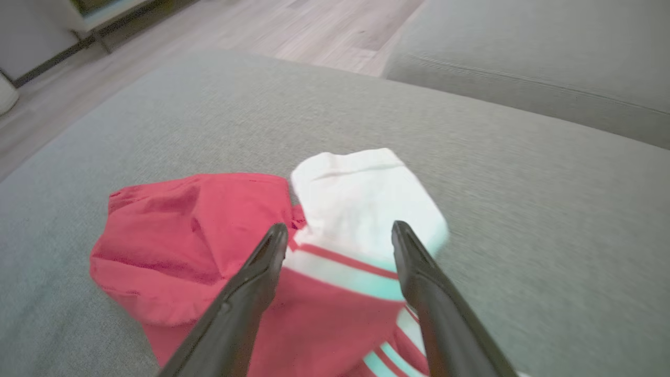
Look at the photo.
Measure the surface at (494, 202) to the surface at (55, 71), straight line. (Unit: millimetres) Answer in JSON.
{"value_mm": 2322}
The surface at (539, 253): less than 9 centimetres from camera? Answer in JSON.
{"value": false}
